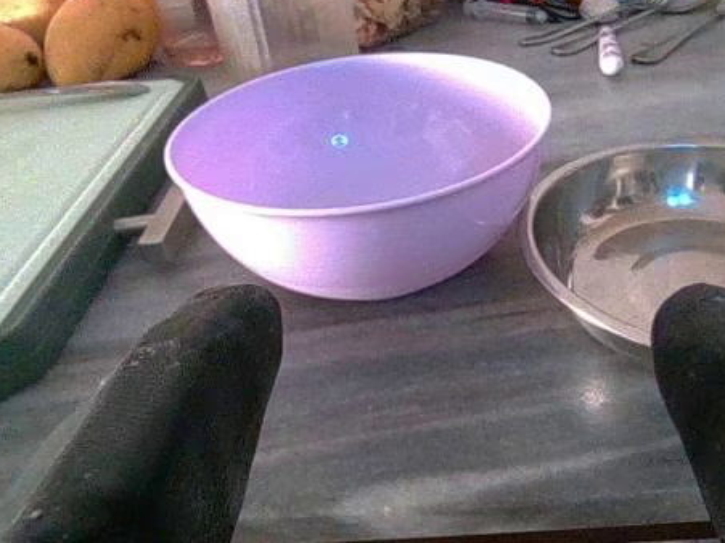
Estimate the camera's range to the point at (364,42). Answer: 50 cm
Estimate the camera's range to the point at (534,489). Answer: 18 cm
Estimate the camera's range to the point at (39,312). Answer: 25 cm
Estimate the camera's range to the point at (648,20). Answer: 50 cm
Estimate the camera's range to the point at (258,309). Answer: 10 cm
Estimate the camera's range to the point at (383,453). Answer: 20 cm
